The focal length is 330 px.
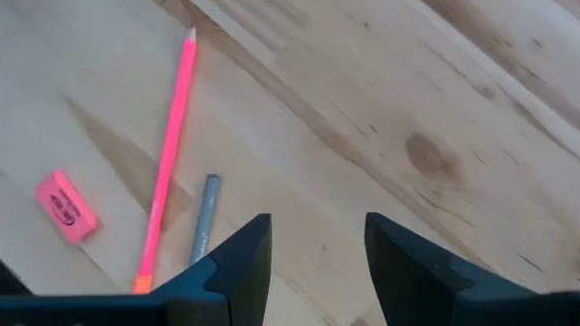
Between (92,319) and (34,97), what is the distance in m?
0.254

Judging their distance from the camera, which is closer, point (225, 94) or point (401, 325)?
point (401, 325)

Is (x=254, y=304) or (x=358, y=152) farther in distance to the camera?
(x=358, y=152)

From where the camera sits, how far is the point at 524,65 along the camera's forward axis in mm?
184

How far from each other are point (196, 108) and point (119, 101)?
55 millimetres

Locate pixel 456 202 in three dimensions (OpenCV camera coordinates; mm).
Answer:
(98, 23, 190)

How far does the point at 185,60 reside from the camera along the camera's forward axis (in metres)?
0.208

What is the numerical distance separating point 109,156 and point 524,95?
10.24 inches

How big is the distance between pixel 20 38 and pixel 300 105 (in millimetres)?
202

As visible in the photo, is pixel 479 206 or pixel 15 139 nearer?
pixel 479 206

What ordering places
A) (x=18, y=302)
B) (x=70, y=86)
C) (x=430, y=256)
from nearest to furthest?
(x=18, y=302), (x=430, y=256), (x=70, y=86)

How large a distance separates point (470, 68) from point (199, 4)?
0.558 ft

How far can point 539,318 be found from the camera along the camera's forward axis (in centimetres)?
4.0

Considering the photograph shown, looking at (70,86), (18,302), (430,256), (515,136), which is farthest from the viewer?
(70,86)

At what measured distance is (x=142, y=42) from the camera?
0.706 ft

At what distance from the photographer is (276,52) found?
204 mm

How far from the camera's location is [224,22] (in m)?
0.208

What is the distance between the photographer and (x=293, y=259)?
0.668ft

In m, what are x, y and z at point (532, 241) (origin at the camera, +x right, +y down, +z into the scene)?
(0.140, 0.046, 0.185)

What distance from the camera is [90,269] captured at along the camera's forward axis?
8.76 inches

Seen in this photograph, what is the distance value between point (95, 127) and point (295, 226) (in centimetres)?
15.1

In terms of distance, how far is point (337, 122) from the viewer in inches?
7.84

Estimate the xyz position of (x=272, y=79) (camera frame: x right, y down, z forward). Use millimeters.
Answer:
(-11, -52, 204)
